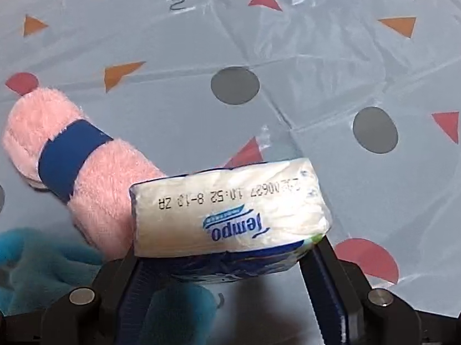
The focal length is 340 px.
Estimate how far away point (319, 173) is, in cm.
18.3
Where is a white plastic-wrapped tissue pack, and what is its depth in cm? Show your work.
Pixel: (220, 224)
Endpoints: (134, 236), (328, 210)
Apparent span = √((328 - 134)² + (236 - 210)²) = 196 px
True span ≈ 5.6 cm
Distance from the camera = focal length × true span / apparent span = 340 × 5.6 / 196 = 9.7 cm
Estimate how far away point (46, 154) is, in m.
0.16
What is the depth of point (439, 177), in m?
0.18
